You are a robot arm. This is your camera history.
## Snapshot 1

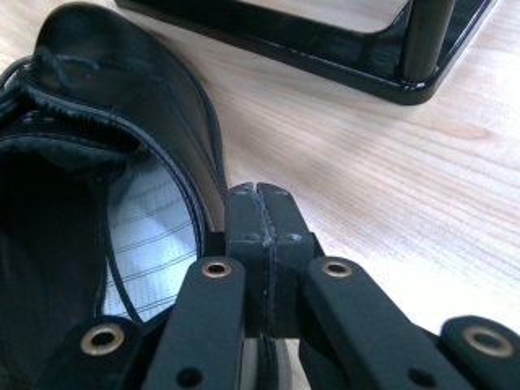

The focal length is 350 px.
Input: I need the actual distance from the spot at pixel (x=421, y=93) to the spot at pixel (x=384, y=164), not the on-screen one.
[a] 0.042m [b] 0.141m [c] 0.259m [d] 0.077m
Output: a
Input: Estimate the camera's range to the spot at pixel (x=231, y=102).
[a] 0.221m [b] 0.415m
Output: a
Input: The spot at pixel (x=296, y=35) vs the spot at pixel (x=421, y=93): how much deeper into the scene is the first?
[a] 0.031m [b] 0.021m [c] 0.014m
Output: a
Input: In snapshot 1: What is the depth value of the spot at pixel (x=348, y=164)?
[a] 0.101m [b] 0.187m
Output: b
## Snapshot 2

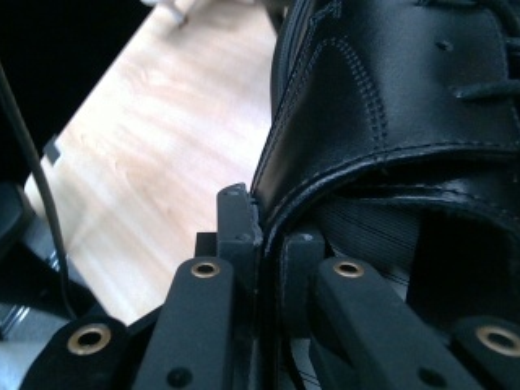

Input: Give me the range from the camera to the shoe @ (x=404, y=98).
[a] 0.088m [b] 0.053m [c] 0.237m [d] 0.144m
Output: a
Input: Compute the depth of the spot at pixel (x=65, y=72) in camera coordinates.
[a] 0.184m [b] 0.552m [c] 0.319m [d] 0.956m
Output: b
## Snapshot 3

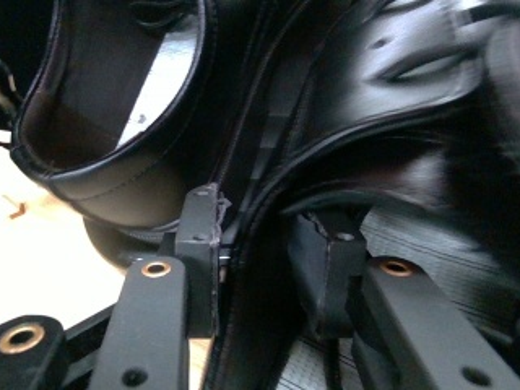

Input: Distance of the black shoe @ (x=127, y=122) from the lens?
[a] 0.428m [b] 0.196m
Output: b
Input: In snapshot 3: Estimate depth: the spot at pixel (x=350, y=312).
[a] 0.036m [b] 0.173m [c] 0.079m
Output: c
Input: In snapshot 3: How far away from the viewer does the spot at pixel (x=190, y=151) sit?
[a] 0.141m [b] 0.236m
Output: a
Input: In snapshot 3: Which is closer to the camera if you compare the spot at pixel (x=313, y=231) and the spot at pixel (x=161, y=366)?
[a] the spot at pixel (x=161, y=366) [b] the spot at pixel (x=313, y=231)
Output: a
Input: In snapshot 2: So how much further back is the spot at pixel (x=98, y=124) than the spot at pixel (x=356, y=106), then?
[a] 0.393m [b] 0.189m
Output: a
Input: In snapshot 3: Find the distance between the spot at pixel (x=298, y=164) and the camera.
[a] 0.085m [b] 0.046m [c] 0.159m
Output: a
